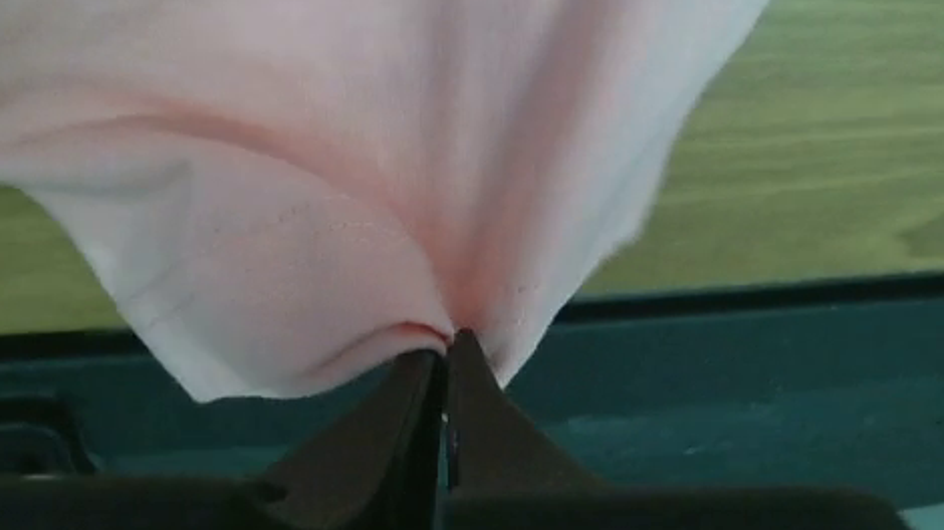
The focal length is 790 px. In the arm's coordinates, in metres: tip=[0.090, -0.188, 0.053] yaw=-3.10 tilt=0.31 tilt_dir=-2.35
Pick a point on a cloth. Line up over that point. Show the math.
Cloth: at (342, 41)
Spot straight below the gripper: (430, 306)
Error right in the image: about -0.010 m
Error up in the image: about 0.045 m
Image right, in the arm's axes = (cos(yaw), sin(yaw)) = (cos(-3.10), sin(-3.10)) = (-0.999, -0.042)
Image up, in the arm's axes = (-sin(yaw), cos(yaw)) = (0.042, -0.999)
Move = error right * image right + error up * image up = -0.010 * (-0.999, -0.042) + 0.045 * (0.042, -0.999) = (0.012, -0.045) m
Goal = tip + move = (0.090, -0.188) + (0.012, -0.045) = (0.102, -0.233) m
Length of the move = sqrt(0.012^2 + (-0.045)^2) = 0.047 m
Already lined up (within 0.02 m)? 0.047 >= 0.02, so no
